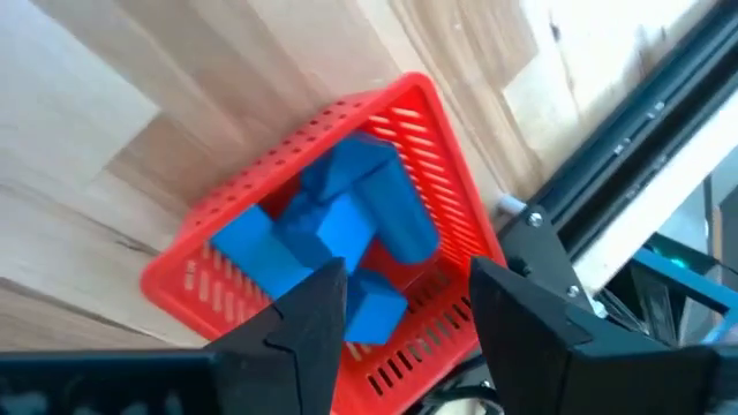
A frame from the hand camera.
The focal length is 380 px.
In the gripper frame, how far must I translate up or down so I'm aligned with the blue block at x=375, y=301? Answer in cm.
Offset is 5.8 cm down.
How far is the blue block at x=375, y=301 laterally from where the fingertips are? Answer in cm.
Probably 1.1 cm left.
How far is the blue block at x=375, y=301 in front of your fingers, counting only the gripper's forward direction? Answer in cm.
About 7.0 cm along the axis.
